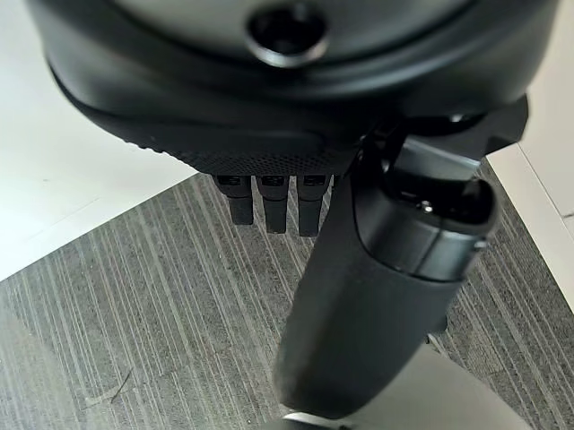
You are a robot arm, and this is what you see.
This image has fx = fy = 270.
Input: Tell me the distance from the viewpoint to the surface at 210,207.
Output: 59.3 centimetres.
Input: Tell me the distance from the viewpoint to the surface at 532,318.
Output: 48.1 centimetres.
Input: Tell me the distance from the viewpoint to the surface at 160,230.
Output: 59.9 centimetres.
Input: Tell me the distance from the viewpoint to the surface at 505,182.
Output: 49.0 centimetres.
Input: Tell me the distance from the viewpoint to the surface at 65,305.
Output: 61.6 centimetres.
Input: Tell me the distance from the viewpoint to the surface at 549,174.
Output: 38.8 centimetres.
